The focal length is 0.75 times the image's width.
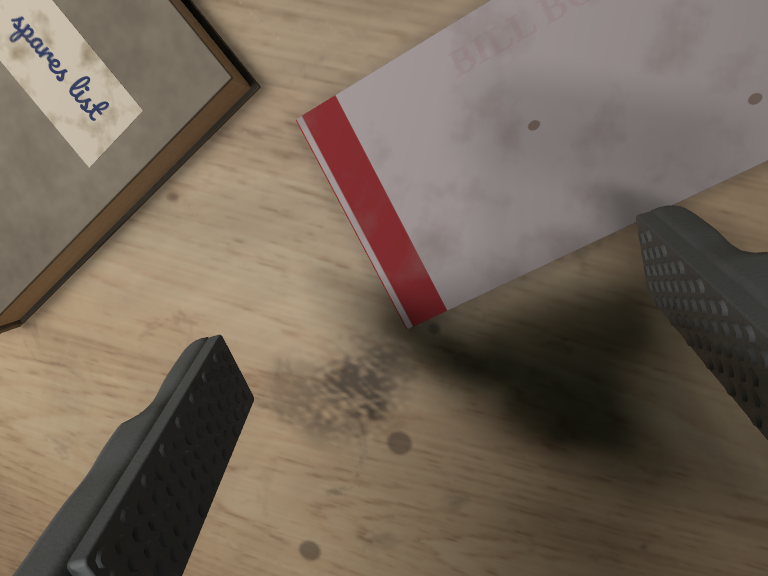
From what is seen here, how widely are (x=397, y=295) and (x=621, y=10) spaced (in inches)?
5.26

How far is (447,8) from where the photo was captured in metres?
0.231

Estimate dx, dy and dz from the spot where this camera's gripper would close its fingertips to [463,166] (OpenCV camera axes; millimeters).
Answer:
(20, -55, 81)

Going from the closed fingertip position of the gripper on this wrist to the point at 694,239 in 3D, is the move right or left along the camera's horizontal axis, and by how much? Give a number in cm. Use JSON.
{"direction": "right", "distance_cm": 4.9}

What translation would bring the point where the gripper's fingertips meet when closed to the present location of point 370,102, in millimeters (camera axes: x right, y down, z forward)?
(-16, -80, 83)

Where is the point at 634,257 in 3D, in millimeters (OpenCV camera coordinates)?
(103, -12, 237)

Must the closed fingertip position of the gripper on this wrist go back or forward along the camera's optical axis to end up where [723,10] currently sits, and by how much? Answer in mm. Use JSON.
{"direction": "forward", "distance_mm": 54}

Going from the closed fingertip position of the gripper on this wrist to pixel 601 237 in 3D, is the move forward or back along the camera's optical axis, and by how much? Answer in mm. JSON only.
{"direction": "forward", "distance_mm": 77}

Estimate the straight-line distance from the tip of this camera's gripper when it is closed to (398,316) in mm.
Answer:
116

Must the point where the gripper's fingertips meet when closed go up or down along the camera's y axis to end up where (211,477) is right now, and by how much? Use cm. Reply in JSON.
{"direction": "down", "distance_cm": 3.5}

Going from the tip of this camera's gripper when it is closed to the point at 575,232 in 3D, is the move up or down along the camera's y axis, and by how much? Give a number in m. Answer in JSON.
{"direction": "up", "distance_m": 0.028}

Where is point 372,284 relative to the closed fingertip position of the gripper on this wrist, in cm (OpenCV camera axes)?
(-1.6, -0.9, 11.5)

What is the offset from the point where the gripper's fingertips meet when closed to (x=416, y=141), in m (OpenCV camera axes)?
(0.002, -0.065, 0.082)

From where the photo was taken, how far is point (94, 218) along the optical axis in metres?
0.247

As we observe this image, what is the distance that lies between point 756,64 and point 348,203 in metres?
0.155

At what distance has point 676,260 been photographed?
0.364ft

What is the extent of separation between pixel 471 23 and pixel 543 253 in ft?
0.298

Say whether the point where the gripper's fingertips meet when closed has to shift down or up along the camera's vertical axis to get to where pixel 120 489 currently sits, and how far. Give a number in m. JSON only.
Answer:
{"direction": "down", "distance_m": 0.029}

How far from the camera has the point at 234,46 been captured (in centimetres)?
25.0

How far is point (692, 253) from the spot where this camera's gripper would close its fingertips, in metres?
0.061
